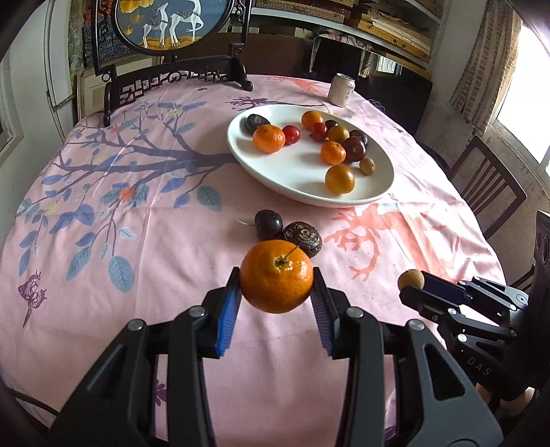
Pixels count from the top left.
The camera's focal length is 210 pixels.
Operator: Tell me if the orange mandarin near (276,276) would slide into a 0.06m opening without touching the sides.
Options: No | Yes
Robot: Yes
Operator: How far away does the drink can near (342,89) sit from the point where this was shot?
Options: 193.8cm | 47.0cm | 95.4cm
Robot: 47.0cm
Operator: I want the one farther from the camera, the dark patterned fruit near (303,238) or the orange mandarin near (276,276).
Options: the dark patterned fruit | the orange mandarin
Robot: the dark patterned fruit
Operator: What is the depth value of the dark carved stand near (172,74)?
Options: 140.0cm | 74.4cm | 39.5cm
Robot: 39.5cm
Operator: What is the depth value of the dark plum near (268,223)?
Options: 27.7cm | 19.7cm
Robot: 19.7cm
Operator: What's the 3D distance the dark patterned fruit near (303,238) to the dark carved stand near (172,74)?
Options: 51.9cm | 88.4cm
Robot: 51.9cm
